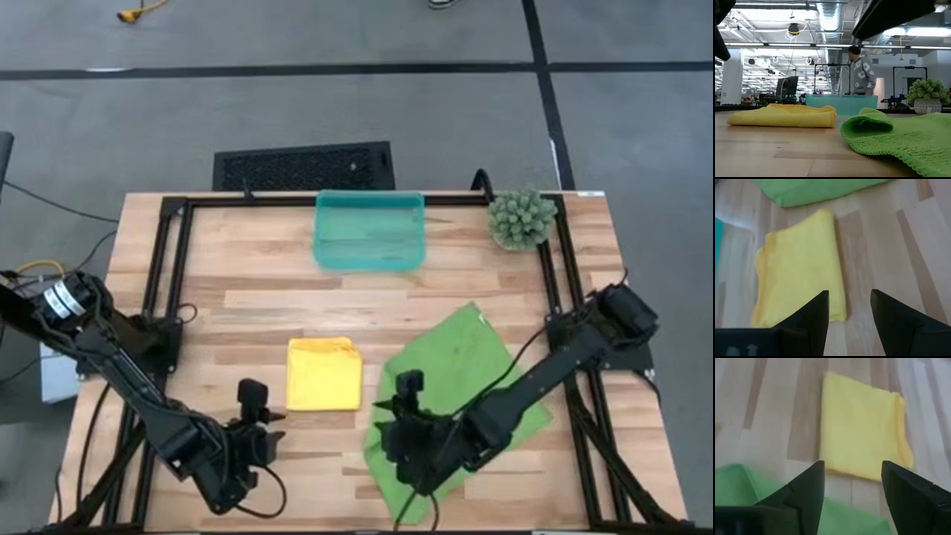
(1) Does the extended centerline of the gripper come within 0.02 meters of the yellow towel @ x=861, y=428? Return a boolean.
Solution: false
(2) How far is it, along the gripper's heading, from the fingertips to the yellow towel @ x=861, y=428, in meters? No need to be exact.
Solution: approximately 0.18 meters
